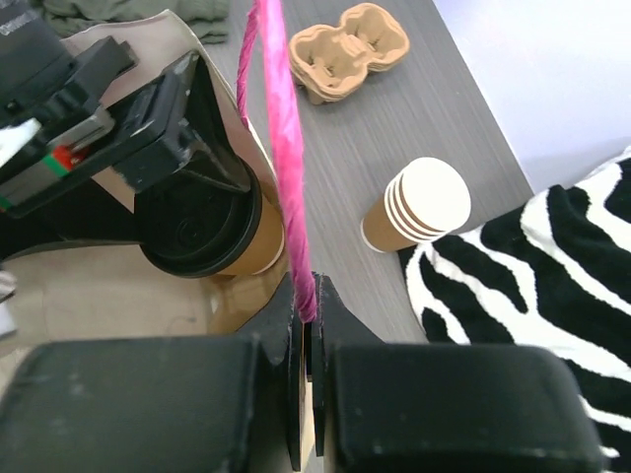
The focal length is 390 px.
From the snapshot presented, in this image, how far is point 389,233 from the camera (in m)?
0.463

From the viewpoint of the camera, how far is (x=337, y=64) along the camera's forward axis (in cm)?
56.6

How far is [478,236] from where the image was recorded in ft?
1.683

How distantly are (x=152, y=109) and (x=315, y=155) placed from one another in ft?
1.408

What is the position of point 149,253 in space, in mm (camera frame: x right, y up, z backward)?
(-108, -11, -248)

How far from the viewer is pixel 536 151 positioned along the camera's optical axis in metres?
0.667

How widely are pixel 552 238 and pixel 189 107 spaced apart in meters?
0.432

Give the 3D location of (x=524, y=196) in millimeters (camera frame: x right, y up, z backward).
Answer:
(365, 70, -676)

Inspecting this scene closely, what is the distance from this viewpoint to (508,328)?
452 millimetres

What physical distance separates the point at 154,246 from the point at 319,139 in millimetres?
361

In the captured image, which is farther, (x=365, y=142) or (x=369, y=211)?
(x=365, y=142)

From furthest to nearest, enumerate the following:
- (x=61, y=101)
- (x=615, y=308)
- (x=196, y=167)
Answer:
(x=615, y=308) > (x=196, y=167) > (x=61, y=101)

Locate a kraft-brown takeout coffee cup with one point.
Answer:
(258, 239)

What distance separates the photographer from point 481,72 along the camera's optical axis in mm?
716

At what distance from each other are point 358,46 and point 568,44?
326 millimetres

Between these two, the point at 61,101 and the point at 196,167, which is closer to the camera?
the point at 61,101

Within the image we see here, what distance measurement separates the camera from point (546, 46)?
0.610 m

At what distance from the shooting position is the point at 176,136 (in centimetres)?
12.5
